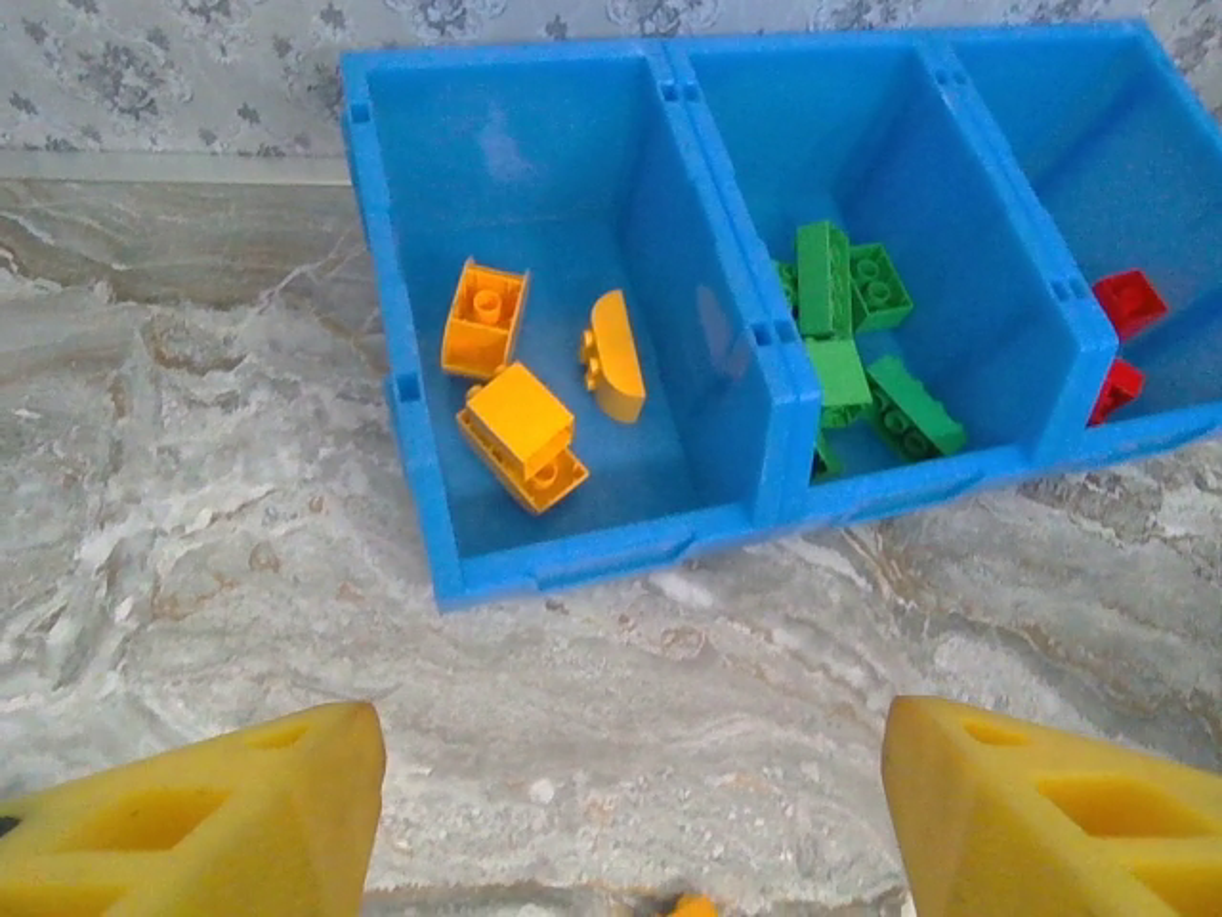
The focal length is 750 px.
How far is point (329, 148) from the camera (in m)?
0.455
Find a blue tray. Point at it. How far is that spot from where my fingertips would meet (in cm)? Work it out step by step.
Where the fingertips would meet: at (630, 741), depth ≈ 9.3 cm
Blue tray: at (411, 440), depth ≈ 26.6 cm
Ahead = object depth − fingertip depth = 26.6 − 9.3 = 17.3 cm
Right of the fingertips ≈ -7.5 cm
Down from the fingertips ≈ -4.2 cm
Total distance = √(ahead² + right² + down²) = √(17.3² + (-7.5)² + (-4.2)²) = 19.3 cm
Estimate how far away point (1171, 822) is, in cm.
6.5
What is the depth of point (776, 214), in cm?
47.7
